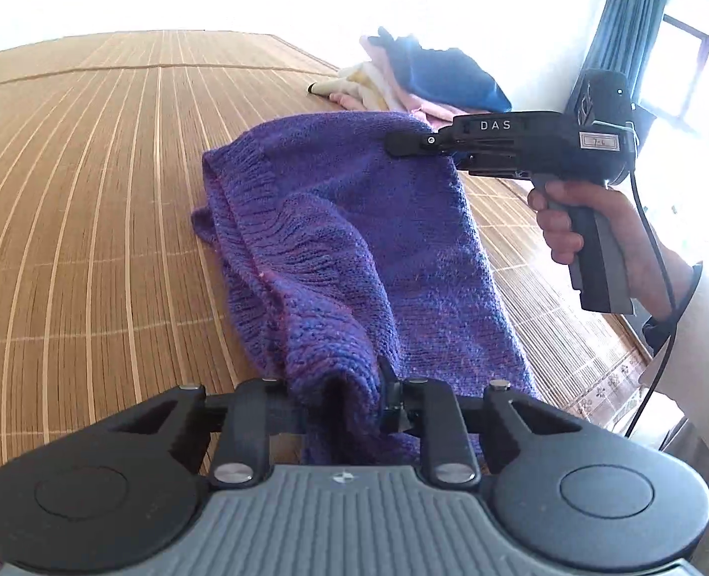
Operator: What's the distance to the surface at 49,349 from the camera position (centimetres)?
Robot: 15.6 cm
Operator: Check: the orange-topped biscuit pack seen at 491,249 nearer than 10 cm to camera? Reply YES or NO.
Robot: I don't see the orange-topped biscuit pack anywhere in the frame.
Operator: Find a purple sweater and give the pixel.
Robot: 347,242
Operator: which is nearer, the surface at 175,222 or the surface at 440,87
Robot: the surface at 175,222
